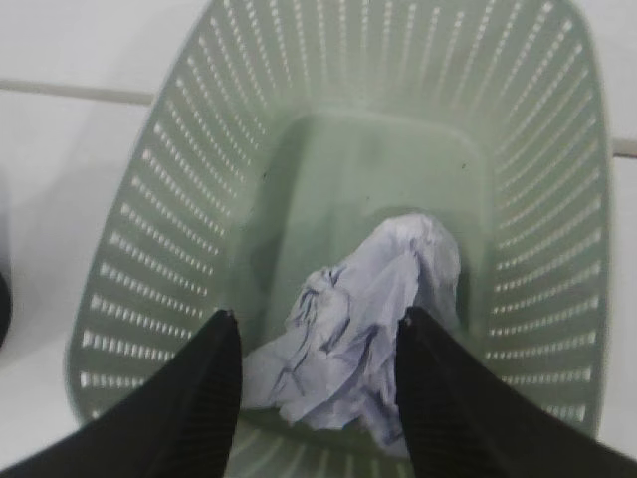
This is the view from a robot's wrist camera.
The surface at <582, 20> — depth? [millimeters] about 183 mm
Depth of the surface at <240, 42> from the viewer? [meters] about 0.218 m
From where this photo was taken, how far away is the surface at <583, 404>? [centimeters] about 13.8 cm
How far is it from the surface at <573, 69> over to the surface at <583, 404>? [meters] about 0.122 m
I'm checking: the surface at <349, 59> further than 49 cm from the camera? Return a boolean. false
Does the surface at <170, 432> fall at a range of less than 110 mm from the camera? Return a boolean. true
